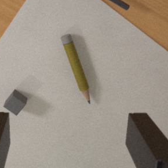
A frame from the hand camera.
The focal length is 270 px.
Q: i need the depth for the point at [30, 156]
In inches, please. A rough figure will do. Format: JSON
A: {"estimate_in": 15}
Q: what's the real distance the marker at [76, 65] to the block at [15, 102]
In inches, please. A rough figure will do. Format: JSON
A: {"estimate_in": 3}
Q: What's the range from the camera to the block at [15, 102]? In inches, please. A rough figure will do. Format: JSON
A: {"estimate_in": 13}
Q: In this picture, how far from the camera is the marker at [76, 65]? In inches, please. A rough figure will do. Format: JSON
A: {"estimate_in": 13}
Q: What distance separates the point at [103, 40] from the camera? In inches, please. A rough figure will do. Format: JSON
A: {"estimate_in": 13}
